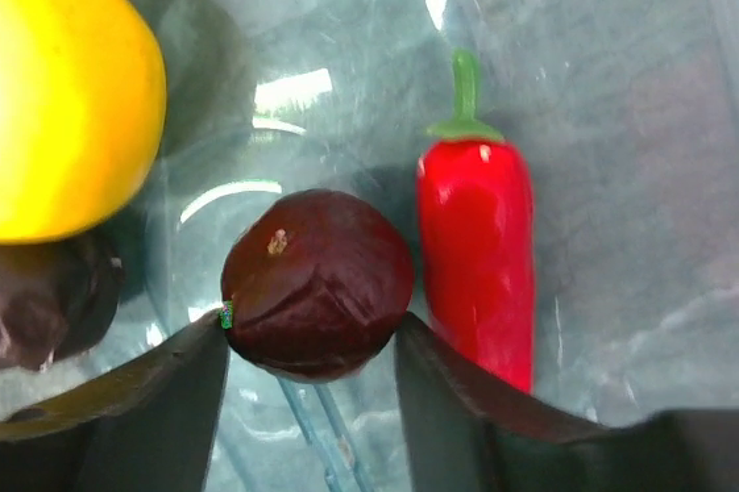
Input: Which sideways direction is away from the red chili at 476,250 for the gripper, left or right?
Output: left
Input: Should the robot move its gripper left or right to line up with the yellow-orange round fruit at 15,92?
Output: left
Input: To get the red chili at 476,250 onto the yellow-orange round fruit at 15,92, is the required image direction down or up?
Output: up
